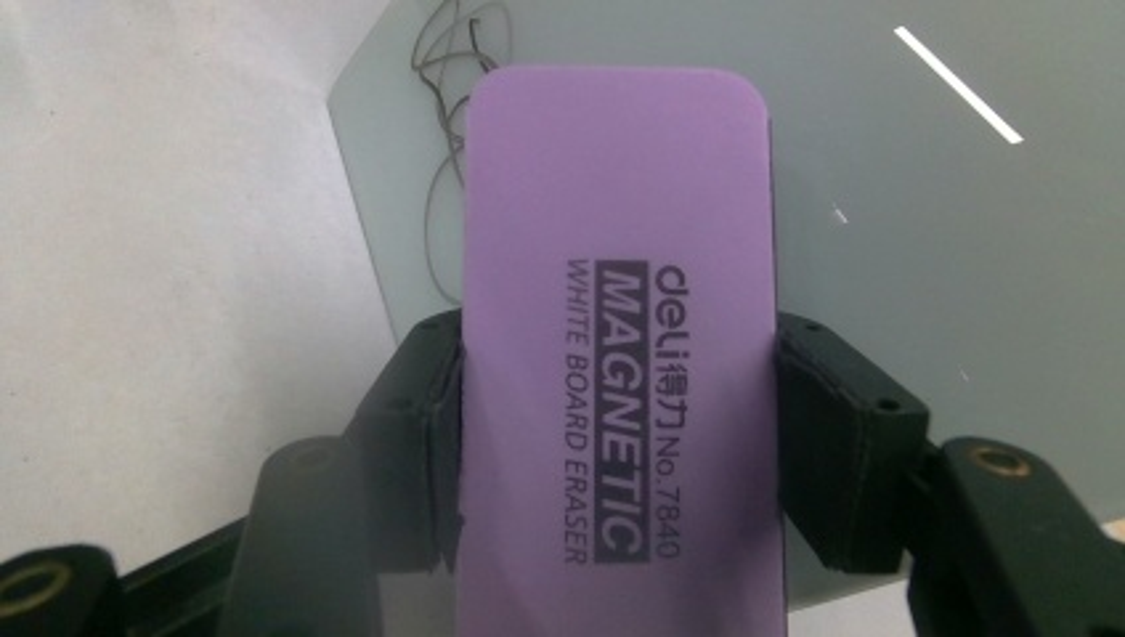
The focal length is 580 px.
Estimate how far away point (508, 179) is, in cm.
8.4
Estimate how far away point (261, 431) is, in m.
0.157
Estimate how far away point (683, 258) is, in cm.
8.5
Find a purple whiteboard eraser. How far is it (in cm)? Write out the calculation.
Position in the image: (622, 510)
Edges: (465, 351), (770, 351)
Span in pixels = 770 − 465 = 305 px
Real span ≈ 4.5 cm
Depth = focal length × real span ÷ span in pixels = 580 × 4.5 ÷ 305 = 8.6 cm
